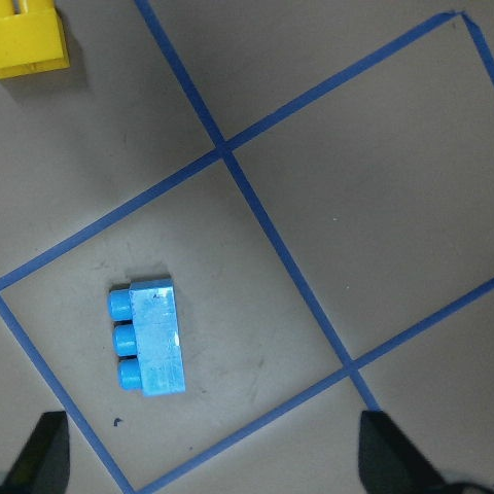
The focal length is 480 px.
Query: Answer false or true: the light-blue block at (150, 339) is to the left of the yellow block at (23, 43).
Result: false
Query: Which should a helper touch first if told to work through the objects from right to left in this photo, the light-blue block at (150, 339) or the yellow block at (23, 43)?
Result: the light-blue block
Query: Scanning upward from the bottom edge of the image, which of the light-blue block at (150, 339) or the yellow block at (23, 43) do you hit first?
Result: the light-blue block
